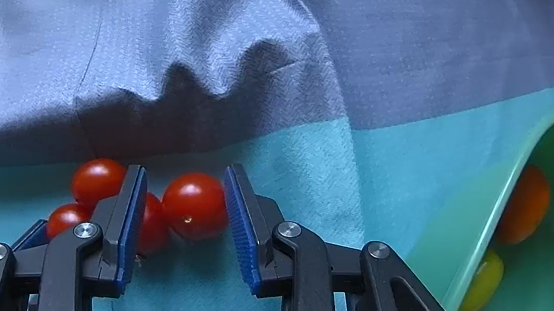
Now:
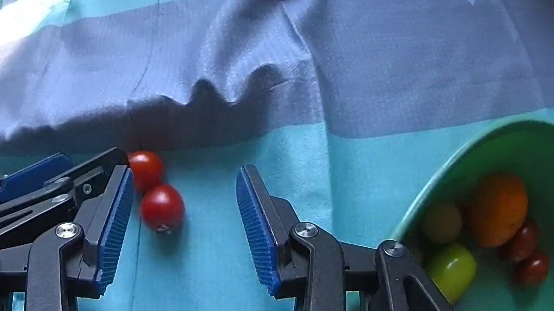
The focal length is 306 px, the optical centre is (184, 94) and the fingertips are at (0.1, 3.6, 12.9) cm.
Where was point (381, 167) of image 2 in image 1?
[401, 162]
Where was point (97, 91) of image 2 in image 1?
[34, 84]
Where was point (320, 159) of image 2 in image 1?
[347, 168]
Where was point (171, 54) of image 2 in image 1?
[127, 27]
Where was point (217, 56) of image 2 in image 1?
[193, 29]
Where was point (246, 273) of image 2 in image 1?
[247, 302]
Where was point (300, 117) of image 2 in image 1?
[316, 112]
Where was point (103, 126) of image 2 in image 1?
[45, 133]
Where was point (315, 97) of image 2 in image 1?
[331, 84]
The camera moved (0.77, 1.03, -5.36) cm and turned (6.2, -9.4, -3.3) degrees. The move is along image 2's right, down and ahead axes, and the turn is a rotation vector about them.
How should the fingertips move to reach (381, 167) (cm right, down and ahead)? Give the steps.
Same point in image 1: (401, 162)
Lens distortion: too large to triangulate
Estimated depth ≈ 15.5 cm
Right of the camera ≈ 12.1 cm
Down from the camera ≈ 4.5 cm
From the fingertips = (right, down, depth) − fingertips = (12.1, 4.5, 15.5) − (0.1, 3.6, 12.9) = (12.0, 0.9, 2.6) cm
Would closing now pinch that exact spot? no
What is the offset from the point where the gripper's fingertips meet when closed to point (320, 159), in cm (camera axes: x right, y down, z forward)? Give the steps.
Same point in image 1: (347, 168)
Lens distortion: noticeable, but triangulation still works here
With the camera's turn undone = (347, 168) rotated by (-6.2, 9.4, 3.3) degrees = (420, 227)
Shift in x = 420 − 320 = 100 px
Pixels from centre = 420 − 184 = 236 px
Depth = (focal length × move right − pixels from centre × move ahead) / shift = (306 × 0.77 − 236 × (-5.36)) / 100 = (235.62 − (-1264.96)) / 100 = 1500.58 / 100 = 15.0 cm
Right of the camera ≈ 7.3 cm
Down from the camera ≈ 3.5 cm
From the fingertips = (right, down, depth) − fingertips = (7.3, 3.5, 15.0) − (0.1, 3.6, 12.9) = (7.2, -0.1, 2.1) cm
Would closing now pinch that exact spot? no
